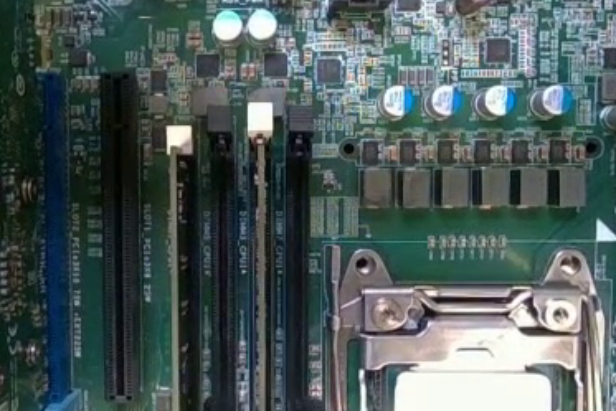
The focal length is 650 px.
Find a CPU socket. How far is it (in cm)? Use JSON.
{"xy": [464, 377], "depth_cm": 17.6}
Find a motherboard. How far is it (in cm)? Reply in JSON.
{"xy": [481, 47], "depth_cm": 17.8}
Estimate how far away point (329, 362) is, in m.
0.182
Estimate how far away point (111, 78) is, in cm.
18.0
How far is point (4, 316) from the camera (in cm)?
14.8
